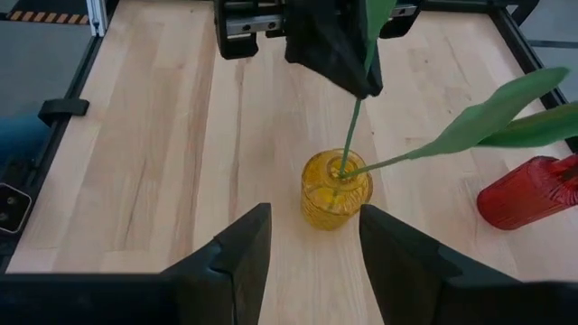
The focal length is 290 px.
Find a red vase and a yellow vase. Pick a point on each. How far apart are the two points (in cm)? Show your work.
Red vase: pixel (535, 192), depth ≈ 30.0 cm
Yellow vase: pixel (334, 195), depth ≈ 27.3 cm
Difference across the image ≈ 21.2 cm
Depth difference = 30.0 - 27.3 = 2.7 cm
Straight-line distance = sqrt(difference across the image^2 + depth difference^2) = sqrt(21.2^2 + 2.7^2) = 21.4 cm
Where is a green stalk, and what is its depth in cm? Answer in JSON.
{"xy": [370, 46], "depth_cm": 21.2}
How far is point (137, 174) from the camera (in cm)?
36.3
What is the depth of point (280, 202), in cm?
35.9
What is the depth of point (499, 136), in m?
0.15
